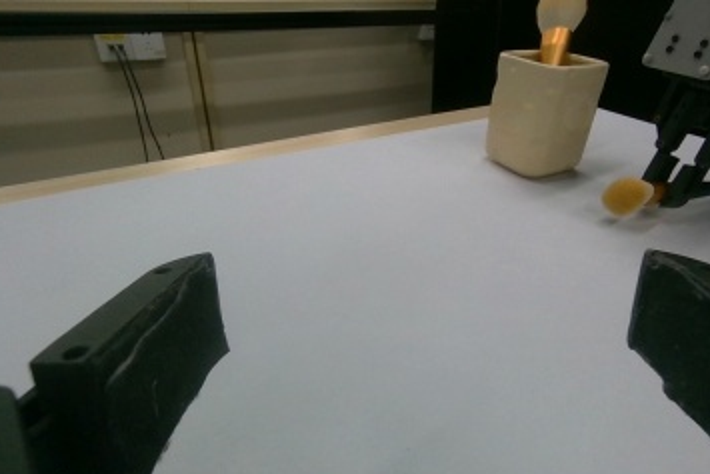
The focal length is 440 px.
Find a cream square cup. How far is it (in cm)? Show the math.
Pixel: (545, 97)
Endpoints: (533, 177), (552, 67)
Size in the image = sqrt((552 - 533)^2 + (177 - 67)^2) = 112 px
Actual size: about 10.2 cm
Depth = focal length * actual size / size in the image = 440 * 10.2 / 112 = 40.1 cm
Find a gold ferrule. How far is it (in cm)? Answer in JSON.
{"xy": [557, 35], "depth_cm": 39.9}
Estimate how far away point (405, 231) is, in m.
0.340
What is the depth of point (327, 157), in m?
0.463
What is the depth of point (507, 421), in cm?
20.1
